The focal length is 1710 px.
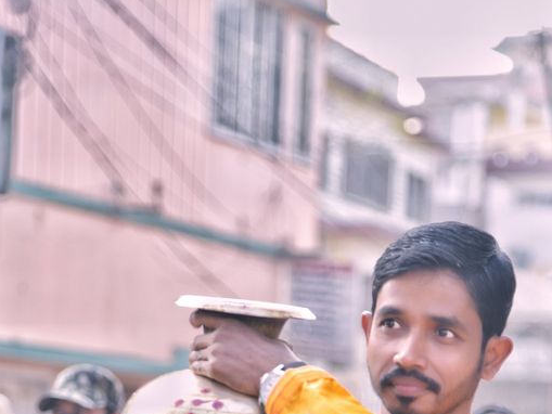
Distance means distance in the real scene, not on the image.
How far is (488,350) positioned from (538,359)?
98.5 ft

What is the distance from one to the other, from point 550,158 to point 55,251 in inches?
891

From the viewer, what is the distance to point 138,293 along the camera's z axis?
573 inches

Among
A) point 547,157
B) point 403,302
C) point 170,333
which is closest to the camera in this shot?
point 403,302

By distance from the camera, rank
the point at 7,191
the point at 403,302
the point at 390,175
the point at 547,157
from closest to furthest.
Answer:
the point at 403,302, the point at 7,191, the point at 390,175, the point at 547,157

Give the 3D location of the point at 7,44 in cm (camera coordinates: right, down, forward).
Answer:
(-120, -72, 763)

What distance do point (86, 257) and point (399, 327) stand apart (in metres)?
10.7

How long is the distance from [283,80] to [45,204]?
13.6ft

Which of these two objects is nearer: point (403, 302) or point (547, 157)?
point (403, 302)

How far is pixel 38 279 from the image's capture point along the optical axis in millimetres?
12845

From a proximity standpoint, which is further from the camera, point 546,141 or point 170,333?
point 546,141

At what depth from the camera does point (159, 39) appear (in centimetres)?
1433

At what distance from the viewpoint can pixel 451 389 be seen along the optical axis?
3.03 meters

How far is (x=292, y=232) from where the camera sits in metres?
17.1

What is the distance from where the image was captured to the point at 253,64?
15.9 m

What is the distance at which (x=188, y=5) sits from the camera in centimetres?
1479

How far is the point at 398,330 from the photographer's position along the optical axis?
3053 mm

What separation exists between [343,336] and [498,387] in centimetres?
1644

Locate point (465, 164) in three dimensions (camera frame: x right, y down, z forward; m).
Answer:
(3.60, -0.81, 32.43)

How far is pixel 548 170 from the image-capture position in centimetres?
3525

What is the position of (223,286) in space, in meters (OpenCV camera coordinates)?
(-0.48, 0.73, 15.68)

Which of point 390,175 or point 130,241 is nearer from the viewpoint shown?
point 130,241

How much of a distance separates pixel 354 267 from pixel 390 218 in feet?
29.9
